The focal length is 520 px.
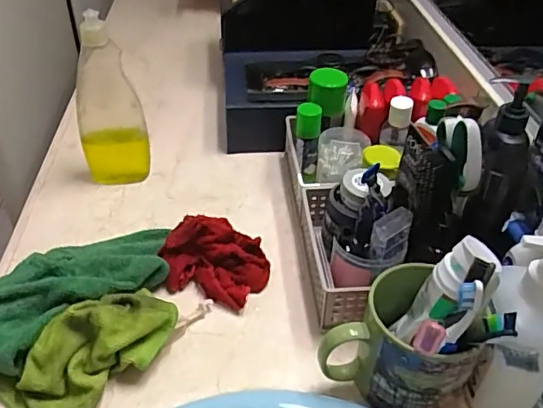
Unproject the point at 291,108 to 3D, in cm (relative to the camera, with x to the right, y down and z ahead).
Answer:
(2.9, -14.2, 77.6)

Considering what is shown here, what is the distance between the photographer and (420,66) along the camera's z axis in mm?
863

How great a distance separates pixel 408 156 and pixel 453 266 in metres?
0.20

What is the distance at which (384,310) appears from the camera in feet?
1.66

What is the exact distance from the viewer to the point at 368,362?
48.2 cm

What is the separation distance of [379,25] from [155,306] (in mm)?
754

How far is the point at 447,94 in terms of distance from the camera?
2.259 ft

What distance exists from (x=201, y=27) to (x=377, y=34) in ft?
1.42

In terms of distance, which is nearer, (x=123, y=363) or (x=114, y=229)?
(x=123, y=363)

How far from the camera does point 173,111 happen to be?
3.091ft

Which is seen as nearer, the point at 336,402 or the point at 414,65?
the point at 336,402

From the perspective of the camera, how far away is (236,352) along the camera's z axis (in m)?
0.55

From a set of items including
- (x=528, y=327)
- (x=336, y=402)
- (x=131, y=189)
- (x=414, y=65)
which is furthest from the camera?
(x=414, y=65)

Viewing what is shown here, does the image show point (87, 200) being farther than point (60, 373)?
Yes

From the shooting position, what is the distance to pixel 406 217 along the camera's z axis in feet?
1.69

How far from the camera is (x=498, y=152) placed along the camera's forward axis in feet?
1.80

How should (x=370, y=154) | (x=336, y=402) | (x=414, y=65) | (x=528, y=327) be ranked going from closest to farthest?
(x=528, y=327)
(x=336, y=402)
(x=370, y=154)
(x=414, y=65)

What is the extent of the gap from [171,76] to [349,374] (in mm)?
724

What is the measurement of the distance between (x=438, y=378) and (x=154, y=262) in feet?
1.04

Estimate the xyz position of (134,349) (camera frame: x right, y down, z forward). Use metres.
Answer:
(-0.130, 0.138, 0.495)

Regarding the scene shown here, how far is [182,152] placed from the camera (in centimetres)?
81.2

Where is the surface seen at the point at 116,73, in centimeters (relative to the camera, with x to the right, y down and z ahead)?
(-20.1, -16.9, 67.0)

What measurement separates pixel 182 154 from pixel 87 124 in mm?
157
